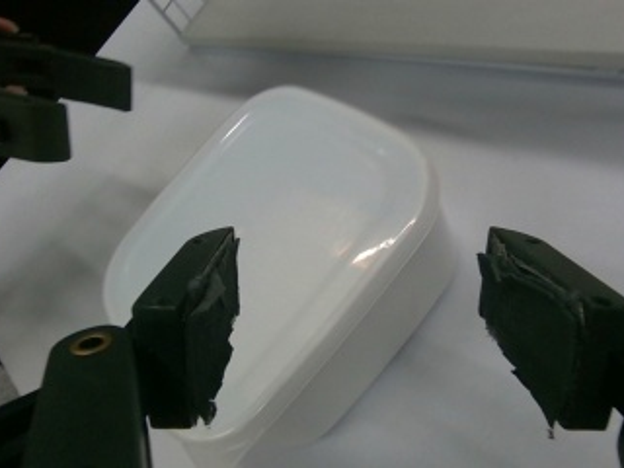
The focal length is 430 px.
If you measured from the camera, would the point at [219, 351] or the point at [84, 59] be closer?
point at [219, 351]
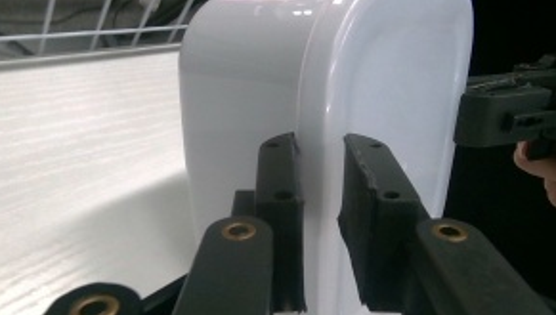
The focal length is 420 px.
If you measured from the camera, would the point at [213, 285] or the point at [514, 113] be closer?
point at [213, 285]
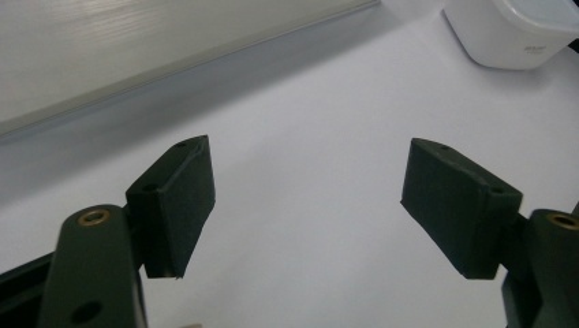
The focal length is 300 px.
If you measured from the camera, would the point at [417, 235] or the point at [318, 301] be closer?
point at [318, 301]
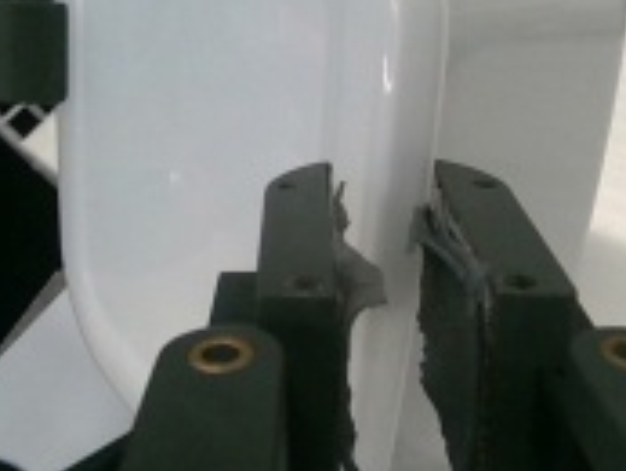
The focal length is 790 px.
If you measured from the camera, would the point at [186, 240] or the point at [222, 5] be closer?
point at [222, 5]
